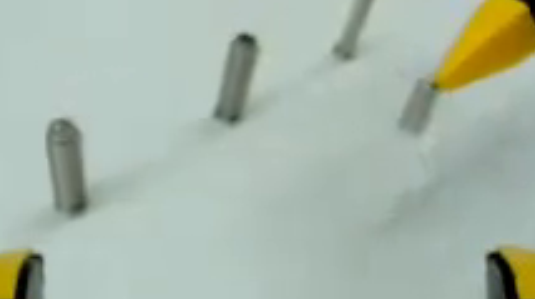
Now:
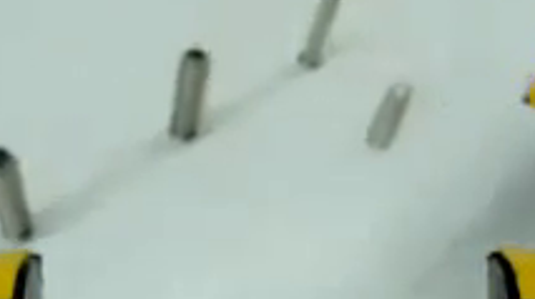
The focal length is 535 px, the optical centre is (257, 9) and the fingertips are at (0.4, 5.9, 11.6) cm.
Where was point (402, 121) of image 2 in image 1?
[431, 113]
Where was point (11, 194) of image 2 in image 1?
[71, 164]
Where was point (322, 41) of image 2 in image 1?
[358, 33]
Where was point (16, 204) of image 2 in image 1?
[74, 175]
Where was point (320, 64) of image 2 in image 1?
[355, 54]
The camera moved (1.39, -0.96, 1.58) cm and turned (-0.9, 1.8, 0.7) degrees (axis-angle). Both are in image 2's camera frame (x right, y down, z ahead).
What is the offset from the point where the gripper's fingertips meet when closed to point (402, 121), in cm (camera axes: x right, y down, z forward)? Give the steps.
Match in image 1: (431, 113)
Lens distortion: small
Without the rotation = (431, 113) rotated by (0.9, -1.8, -0.7) degrees = (413, 101)
Disparity in y = 101 − 121 = -20 px
Pixels from centre = 101 − 9 = 92 px
Depth = (focal length × move down − pixels from centre × move ahead) / disparity = (535 × (-0.96) − 92 × 1.58) / (-20) = (-513.6 − 145.36) / (-20) = -658.96 / (-20) = 32.9 cm
Right of the camera ≈ 9.3 cm
Down from the camera ≈ 7.2 cm
Offset = (right, down, depth) − fingertips = (9.3, 7.2, 32.9) − (0.4, 5.9, 11.6) = (8.9, 1.3, 21.3) cm
Between the fingers? no
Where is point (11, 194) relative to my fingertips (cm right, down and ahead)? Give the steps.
Match in image 1: (71, 164)
Lens distortion: too large to triangulate
Estimated depth ≈ 18.8 cm
Right of the camera ≈ -9.8 cm
Down from the camera ≈ 7.4 cm
Offset = (right, down, depth) − fingertips = (-9.8, 7.4, 18.8) − (0.4, 5.9, 11.6) = (-10.2, 1.5, 7.2) cm
Between the fingers? no
